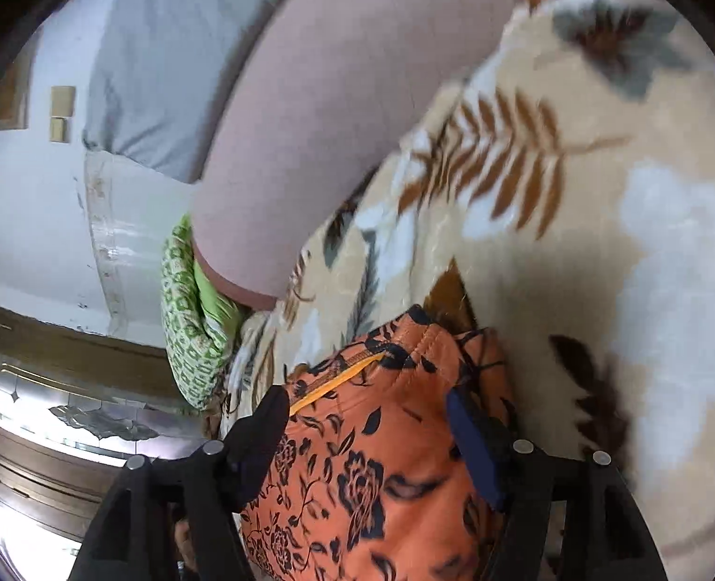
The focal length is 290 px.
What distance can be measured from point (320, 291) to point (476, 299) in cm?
20.3

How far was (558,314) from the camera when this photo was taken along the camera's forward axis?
107 millimetres

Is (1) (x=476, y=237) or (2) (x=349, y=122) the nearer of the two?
(1) (x=476, y=237)

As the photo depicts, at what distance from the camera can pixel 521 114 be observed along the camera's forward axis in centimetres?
13.3

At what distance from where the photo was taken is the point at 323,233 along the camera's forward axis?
0.36 m

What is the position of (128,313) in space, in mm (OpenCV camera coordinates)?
(-1035, 81, 999)

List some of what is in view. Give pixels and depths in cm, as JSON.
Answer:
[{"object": "pinkish bolster", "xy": [322, 121], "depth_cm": 28.1}]

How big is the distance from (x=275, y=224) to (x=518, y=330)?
35.2 cm

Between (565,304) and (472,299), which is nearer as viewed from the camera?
(565,304)

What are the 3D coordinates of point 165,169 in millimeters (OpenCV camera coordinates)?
(-359, -233, 419)

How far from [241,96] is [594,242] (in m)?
0.41

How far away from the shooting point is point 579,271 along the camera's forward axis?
0.10 metres

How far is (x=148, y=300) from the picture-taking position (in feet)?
3.13

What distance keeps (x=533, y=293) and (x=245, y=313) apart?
0.58 meters

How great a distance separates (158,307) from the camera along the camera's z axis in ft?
3.28

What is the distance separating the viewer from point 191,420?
103.4 cm

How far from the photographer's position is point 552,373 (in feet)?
0.34

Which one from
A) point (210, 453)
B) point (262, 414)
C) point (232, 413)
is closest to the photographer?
point (210, 453)
